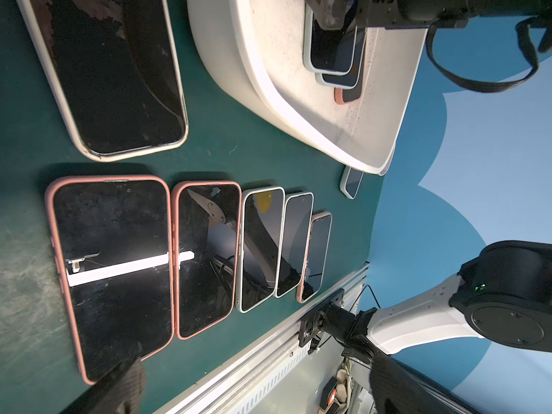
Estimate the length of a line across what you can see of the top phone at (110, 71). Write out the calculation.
Real span ≈ 7.6 cm
Edges: (49, 83), (176, 59)
Span in the image = √((176 - 49)² + (83 - 59)²) = 129 px
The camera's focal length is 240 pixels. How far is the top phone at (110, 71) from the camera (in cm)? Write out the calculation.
Depth = focal length · real span / span in the image = 240 · 7.6 / 129 = 14.1 cm
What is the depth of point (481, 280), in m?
0.270
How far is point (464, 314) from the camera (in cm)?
27.6
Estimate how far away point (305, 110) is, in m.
0.297
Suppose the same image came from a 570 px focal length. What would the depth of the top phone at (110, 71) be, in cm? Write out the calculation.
Depth = focal length · real span / span in the image = 570 · 7.6 / 129 = 33.6 cm
